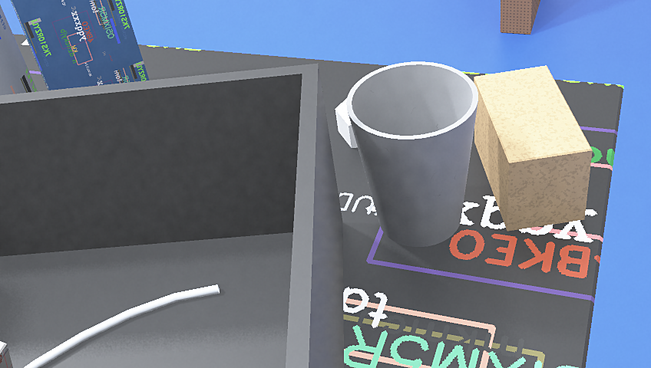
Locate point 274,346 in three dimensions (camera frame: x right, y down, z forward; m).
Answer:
(-0.028, 0.089, 0.451)

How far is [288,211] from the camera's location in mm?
505

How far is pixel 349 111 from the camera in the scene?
17.89 inches

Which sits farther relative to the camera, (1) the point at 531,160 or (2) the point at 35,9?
(2) the point at 35,9

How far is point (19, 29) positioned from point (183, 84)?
91.39 inches

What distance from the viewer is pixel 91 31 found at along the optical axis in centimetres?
54.7

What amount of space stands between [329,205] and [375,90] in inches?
3.34

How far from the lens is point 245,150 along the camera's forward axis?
47.4 centimetres

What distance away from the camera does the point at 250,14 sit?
2443 millimetres

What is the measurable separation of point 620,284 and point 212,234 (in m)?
1.176

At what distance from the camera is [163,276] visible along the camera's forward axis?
502 mm

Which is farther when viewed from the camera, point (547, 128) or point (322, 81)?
point (322, 81)

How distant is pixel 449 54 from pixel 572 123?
1.708 meters

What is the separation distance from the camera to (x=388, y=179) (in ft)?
1.507

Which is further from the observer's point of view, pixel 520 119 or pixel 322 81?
pixel 322 81

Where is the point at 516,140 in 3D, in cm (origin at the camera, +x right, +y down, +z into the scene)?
(11.0, -2.5, 47.5)

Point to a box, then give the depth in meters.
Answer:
(531, 149), 0.468 meters

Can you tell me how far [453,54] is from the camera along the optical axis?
7.042ft
